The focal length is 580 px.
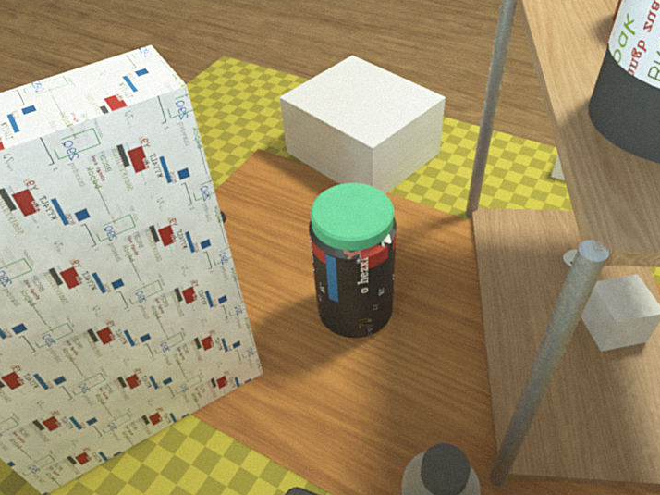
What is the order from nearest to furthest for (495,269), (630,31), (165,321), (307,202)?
(630,31), (165,321), (495,269), (307,202)

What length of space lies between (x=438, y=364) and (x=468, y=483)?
0.174m

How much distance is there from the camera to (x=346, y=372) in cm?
53.3

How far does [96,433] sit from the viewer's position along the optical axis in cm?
45.8

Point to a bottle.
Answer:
(438,492)

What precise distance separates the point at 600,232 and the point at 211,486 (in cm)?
36.1

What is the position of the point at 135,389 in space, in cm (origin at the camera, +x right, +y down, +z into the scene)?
(-15.1, 11.1, 45.1)

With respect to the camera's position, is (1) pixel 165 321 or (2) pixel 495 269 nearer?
(1) pixel 165 321

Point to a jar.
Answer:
(353,258)

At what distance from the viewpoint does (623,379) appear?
502 millimetres

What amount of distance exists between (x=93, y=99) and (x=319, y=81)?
44.3 centimetres

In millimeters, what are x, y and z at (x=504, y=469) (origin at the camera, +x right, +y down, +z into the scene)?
(131, 167, 431)

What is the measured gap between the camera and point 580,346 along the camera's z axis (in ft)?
1.729

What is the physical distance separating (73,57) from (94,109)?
2.329 metres

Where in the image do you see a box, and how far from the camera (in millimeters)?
(95,269), 359 millimeters

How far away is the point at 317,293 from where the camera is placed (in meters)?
0.538

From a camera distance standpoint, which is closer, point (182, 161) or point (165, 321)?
point (182, 161)

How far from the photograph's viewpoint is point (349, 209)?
18.83 inches

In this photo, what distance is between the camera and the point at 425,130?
2.261 feet

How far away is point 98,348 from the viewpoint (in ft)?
1.317
